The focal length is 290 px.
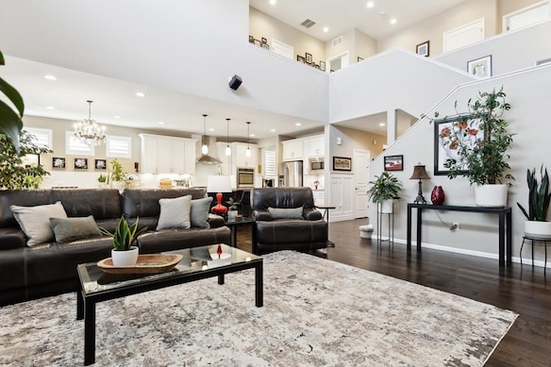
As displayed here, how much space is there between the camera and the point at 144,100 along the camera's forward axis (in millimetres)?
5555

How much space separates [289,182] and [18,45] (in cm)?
680

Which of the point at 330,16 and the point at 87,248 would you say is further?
the point at 330,16

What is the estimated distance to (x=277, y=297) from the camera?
2.55 m

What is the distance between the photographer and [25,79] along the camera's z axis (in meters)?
4.53

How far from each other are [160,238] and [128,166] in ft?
18.8

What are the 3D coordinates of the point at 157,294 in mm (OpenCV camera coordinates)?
(-1078, 1017, 2612)

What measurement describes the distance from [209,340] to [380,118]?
6351 millimetres

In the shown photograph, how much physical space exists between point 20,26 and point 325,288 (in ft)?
16.2

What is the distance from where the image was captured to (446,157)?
4.46 m

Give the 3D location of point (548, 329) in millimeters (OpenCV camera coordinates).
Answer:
(1968, 1054, 2019)

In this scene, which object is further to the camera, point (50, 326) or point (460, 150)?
point (460, 150)

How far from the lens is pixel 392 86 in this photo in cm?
609

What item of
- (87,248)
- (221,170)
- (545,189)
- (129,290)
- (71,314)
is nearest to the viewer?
(129,290)

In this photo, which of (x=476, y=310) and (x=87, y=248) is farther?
(x=87, y=248)

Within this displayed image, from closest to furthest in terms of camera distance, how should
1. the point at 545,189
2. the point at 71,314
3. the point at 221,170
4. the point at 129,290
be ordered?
the point at 129,290, the point at 71,314, the point at 545,189, the point at 221,170

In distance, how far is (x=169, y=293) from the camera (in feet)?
8.67

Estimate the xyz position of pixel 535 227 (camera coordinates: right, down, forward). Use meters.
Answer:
(3.11, 0.53, 3.38)

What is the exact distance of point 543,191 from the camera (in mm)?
3414

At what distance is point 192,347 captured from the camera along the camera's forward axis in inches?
70.8

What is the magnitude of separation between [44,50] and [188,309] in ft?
13.2

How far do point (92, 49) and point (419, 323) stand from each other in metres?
5.24

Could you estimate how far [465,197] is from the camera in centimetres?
428
